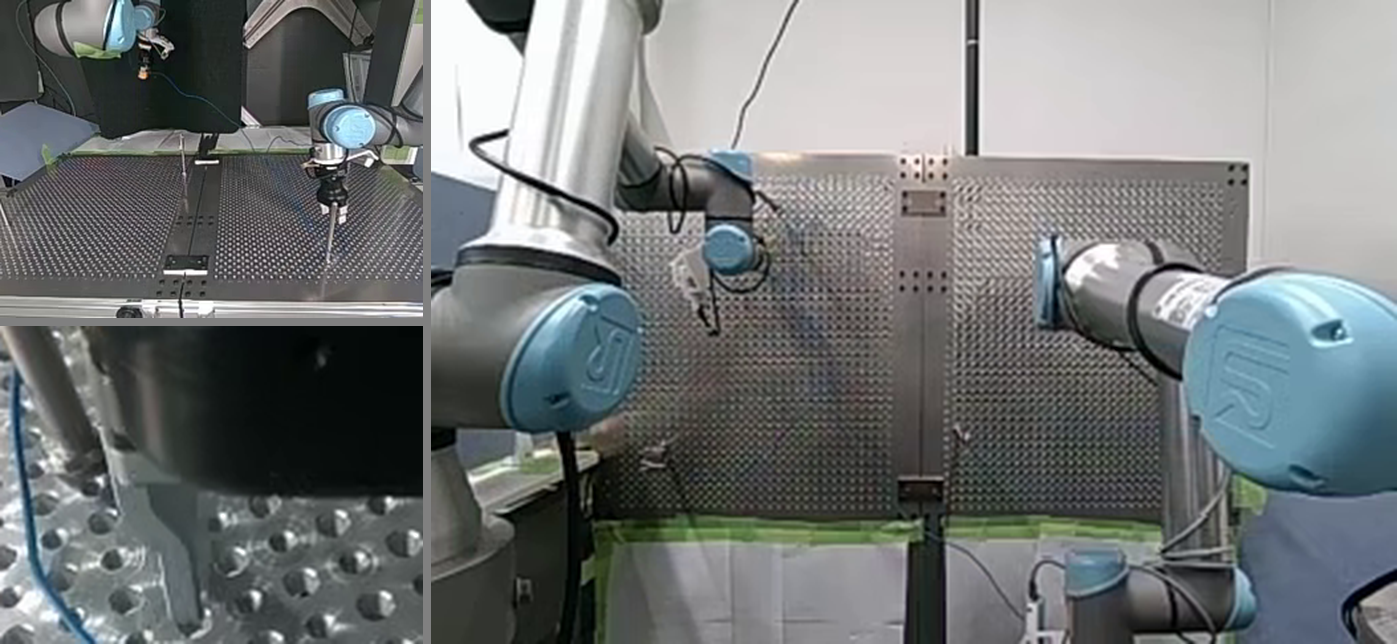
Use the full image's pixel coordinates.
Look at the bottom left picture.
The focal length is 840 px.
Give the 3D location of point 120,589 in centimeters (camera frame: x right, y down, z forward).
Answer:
(-2.3, 2.7, 22.0)

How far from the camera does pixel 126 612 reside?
0.706ft

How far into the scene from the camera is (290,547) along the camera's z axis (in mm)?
217

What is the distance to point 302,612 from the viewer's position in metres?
0.204

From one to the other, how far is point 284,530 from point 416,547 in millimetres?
35

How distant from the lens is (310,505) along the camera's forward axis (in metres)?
0.225

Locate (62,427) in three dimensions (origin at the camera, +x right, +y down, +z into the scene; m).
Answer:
(-0.041, -0.015, 0.241)

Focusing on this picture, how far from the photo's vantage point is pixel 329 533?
218 millimetres

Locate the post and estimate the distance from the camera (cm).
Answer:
(21, 335), 21.9 cm

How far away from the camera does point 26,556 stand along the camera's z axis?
9.23 inches

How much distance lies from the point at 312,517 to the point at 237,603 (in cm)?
3.2

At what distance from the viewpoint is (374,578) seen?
0.206 metres

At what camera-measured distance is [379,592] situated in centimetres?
20.3
